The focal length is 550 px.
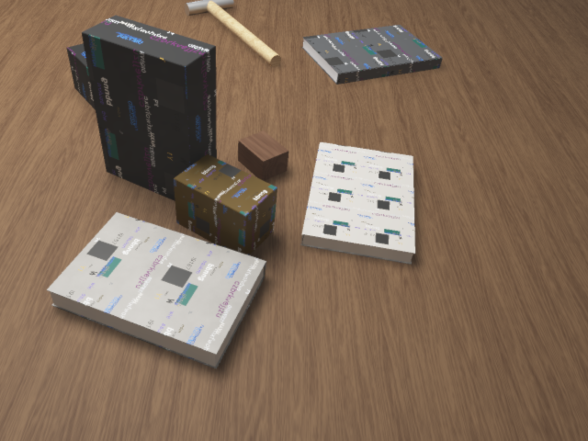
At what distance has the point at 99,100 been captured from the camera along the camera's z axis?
2.300ft

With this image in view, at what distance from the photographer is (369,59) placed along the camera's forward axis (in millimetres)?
1070

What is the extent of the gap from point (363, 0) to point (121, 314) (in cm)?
106.0

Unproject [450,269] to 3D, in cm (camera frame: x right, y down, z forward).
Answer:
(19.8, 6.2, 70.9)

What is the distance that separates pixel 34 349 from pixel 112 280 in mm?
107

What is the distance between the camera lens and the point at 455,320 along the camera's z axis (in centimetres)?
65.0

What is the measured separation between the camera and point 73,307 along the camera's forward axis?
1.956 ft

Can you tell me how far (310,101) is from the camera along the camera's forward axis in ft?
3.218

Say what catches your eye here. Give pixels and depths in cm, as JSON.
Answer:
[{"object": "box", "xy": [151, 100], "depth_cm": 65.8}, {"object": "book", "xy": [370, 53], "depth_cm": 108.8}]

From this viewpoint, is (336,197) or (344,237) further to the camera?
(336,197)

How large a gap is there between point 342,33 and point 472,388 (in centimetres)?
79.9

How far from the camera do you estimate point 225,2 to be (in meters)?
1.226

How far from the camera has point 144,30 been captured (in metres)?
0.659

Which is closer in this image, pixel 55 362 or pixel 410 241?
pixel 55 362

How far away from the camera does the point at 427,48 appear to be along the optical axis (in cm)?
112.6

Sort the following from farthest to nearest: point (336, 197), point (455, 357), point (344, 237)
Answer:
point (336, 197) > point (344, 237) > point (455, 357)

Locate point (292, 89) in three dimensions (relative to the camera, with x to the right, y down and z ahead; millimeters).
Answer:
(-3, -240, 1006)

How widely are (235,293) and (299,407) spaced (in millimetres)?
141
